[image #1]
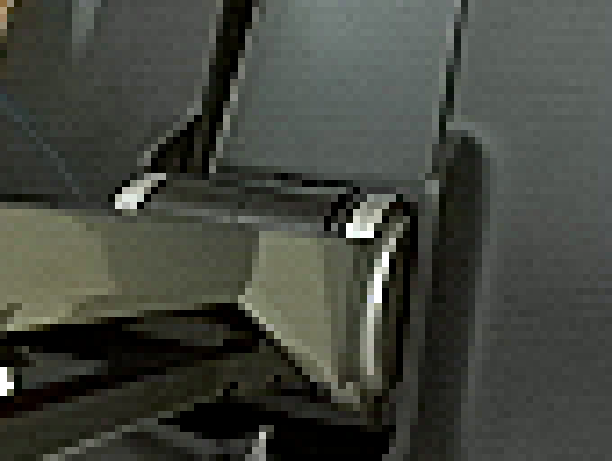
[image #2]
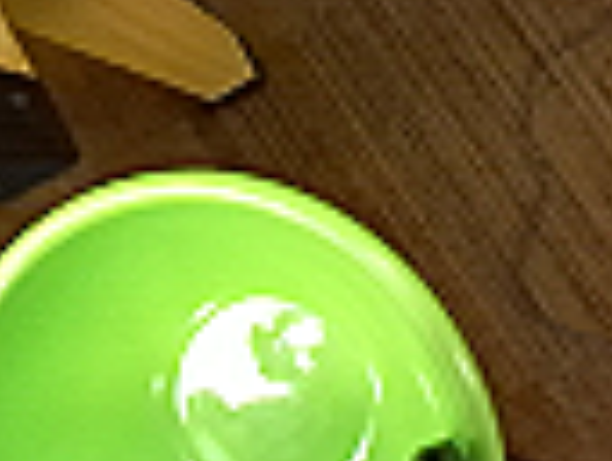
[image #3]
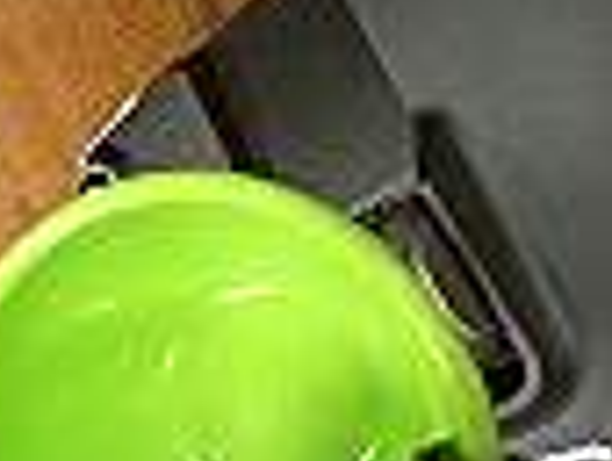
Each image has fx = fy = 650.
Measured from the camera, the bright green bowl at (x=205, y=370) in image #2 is 21.7 centimeters away.
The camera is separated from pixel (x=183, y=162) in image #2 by 102.3 centimeters.
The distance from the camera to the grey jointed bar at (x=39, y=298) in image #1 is 19.5 centimeters.
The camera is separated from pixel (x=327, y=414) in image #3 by 16.3 centimeters.
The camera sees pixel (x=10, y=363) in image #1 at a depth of 23.9 centimeters.
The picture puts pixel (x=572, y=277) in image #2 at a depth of 87.5 centimeters.
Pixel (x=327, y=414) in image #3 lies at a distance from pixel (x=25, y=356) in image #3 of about 7.1 centimeters.
